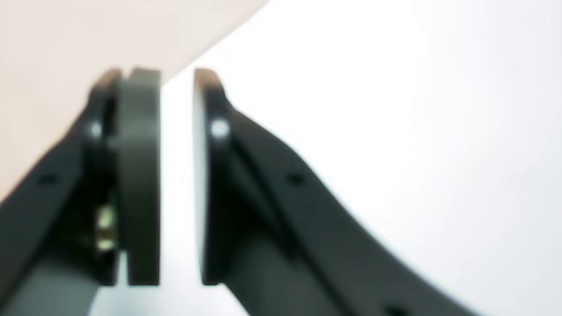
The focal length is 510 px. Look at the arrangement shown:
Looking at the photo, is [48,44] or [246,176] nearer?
[246,176]

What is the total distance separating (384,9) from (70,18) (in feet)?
0.425

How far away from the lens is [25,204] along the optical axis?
2.82 inches

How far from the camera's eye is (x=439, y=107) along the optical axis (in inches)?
8.62

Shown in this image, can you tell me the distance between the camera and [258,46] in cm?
21.0

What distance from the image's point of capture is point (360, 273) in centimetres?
6.7

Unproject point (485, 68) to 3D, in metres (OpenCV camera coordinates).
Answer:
(0.080, -0.036, 0.226)

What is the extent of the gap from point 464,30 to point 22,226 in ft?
0.667

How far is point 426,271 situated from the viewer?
0.206 meters

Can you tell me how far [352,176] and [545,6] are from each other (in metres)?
0.111

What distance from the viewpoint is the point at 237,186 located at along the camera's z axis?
0.090 m

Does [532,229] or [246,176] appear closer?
[246,176]

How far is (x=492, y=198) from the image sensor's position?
0.711 ft

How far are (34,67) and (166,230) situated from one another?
8.3 centimetres

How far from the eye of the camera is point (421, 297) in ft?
0.215

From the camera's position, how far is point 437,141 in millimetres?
216

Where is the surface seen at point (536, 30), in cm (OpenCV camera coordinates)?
(10.1, -5.3, 23.3)

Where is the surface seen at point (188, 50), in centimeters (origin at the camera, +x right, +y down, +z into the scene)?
(-3.8, -4.4, 20.2)

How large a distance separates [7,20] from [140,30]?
0.055 metres

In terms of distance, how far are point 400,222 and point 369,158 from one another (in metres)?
0.026
